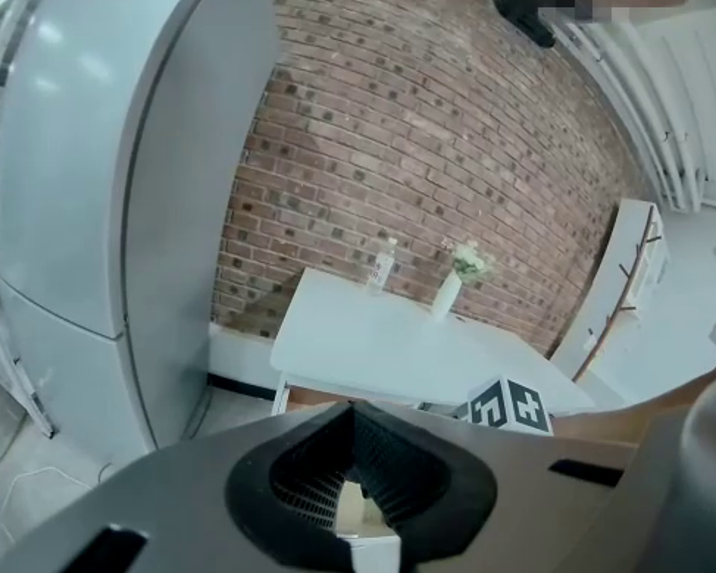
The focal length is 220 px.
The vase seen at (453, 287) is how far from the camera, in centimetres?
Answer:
82.8
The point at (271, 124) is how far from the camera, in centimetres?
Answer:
66.8
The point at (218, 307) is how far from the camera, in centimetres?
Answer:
86.8
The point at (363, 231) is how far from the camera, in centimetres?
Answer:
85.9
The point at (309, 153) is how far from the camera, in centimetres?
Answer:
72.8
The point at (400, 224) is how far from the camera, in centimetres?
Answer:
87.0
